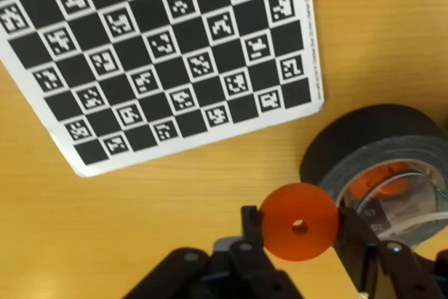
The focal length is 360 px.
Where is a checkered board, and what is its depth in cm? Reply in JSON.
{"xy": [153, 77], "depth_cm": 24.7}
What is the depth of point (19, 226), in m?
0.35
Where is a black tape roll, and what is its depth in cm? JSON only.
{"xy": [386, 132], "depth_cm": 24.7}
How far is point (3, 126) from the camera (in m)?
0.28
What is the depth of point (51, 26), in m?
0.22
